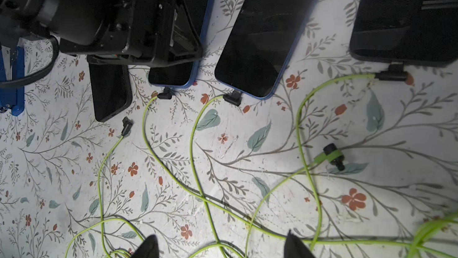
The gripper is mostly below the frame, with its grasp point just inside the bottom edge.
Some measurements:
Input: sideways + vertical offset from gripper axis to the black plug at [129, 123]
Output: Left: 130 millimetres, then down: 31 millimetres.
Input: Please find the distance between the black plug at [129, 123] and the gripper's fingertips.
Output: 232 millimetres.
